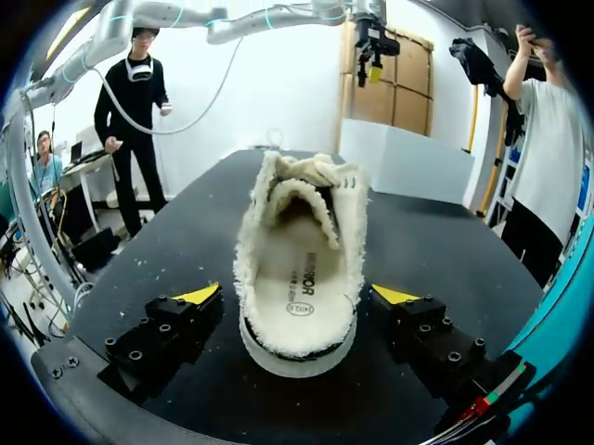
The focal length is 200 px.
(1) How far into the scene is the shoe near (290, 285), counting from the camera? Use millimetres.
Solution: The depth is 133 millimetres.
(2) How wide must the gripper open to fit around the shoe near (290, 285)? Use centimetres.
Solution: Around 7.5 centimetres across.
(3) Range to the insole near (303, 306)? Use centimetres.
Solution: The depth is 11.7 centimetres.
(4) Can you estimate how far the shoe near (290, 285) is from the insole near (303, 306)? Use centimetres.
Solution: I get 2.1 centimetres.
